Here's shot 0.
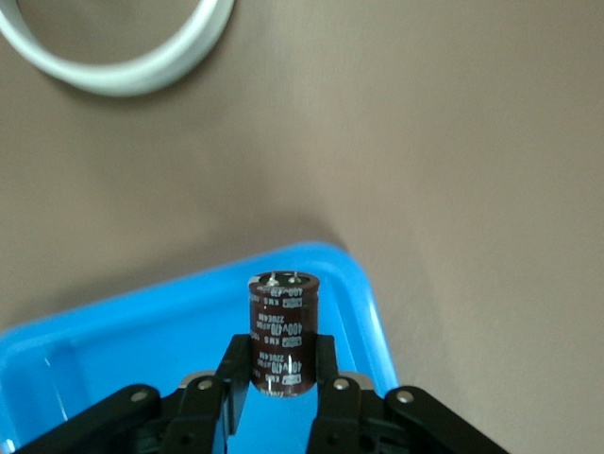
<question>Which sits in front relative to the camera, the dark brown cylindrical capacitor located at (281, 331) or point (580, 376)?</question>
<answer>the dark brown cylindrical capacitor located at (281, 331)</answer>
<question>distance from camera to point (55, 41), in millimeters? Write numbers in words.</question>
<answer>two hundred forty-nine millimetres</answer>
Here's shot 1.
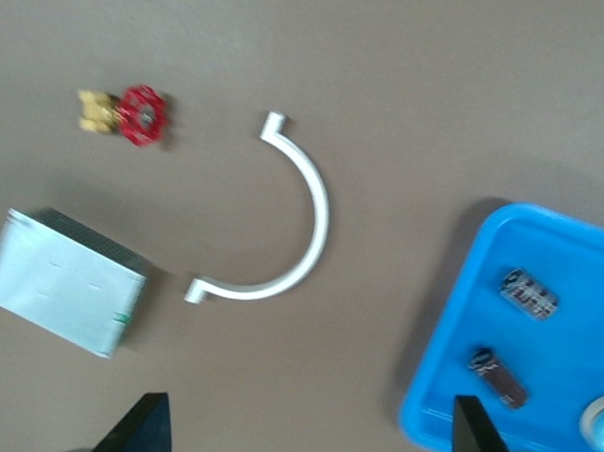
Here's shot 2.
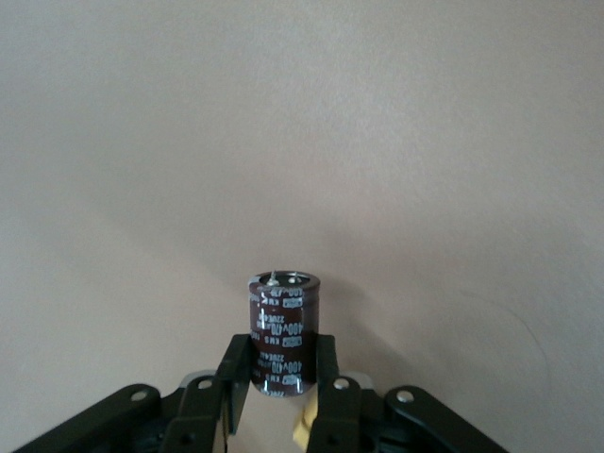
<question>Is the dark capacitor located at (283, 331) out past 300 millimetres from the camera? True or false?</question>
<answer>false</answer>
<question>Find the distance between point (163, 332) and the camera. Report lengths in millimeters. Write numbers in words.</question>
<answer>two hundred forty-two millimetres</answer>
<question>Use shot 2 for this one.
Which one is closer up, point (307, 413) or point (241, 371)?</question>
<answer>point (241, 371)</answer>
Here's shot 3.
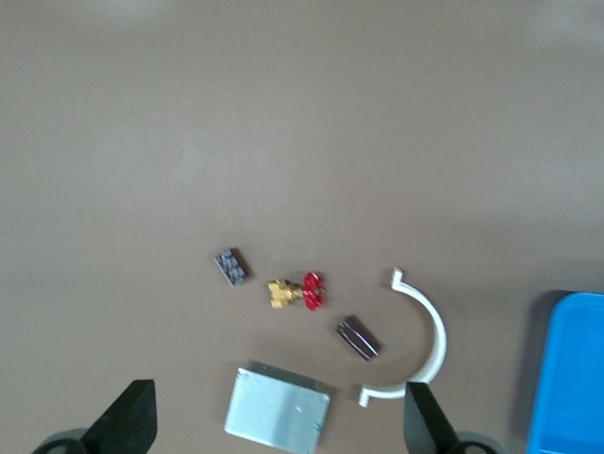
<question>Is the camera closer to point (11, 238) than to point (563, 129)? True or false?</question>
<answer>false</answer>
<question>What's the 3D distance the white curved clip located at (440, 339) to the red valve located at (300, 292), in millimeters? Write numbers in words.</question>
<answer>one hundred ninety-nine millimetres</answer>
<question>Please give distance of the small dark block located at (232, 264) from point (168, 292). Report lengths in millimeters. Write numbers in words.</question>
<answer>one hundred seventeen millimetres</answer>
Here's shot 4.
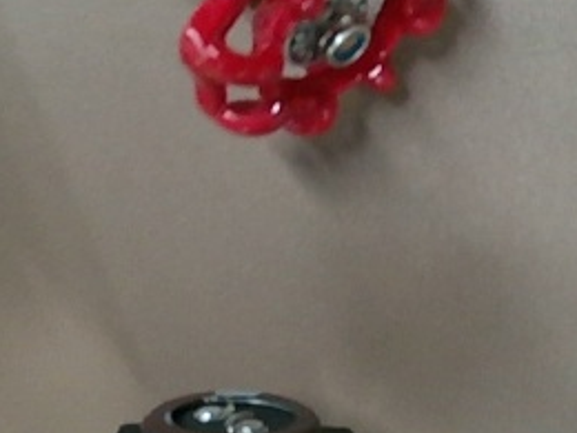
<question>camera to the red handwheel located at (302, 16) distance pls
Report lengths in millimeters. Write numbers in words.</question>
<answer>one hundred twenty-nine millimetres</answer>
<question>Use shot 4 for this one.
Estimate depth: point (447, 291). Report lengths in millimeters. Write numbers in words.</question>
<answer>one hundred seventy-one millimetres</answer>
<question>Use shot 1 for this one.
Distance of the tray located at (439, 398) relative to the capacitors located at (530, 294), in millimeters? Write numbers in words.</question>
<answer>one hundred forty-nine millimetres</answer>
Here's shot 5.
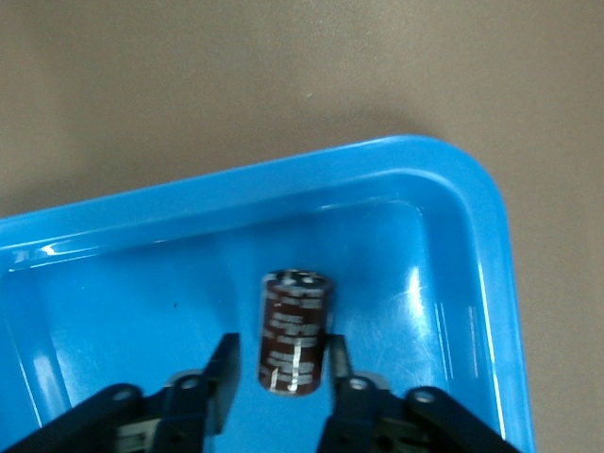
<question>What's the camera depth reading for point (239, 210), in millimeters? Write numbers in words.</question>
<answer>one hundred forty-three millimetres</answer>
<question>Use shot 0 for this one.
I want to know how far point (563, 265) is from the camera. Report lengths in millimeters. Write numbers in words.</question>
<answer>two hundred forty-three millimetres</answer>
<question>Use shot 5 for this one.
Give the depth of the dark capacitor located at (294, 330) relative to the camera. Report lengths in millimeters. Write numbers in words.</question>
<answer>one hundred forty-three millimetres</answer>
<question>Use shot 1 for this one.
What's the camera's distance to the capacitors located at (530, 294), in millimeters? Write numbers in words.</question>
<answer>four hundred twenty-one millimetres</answer>
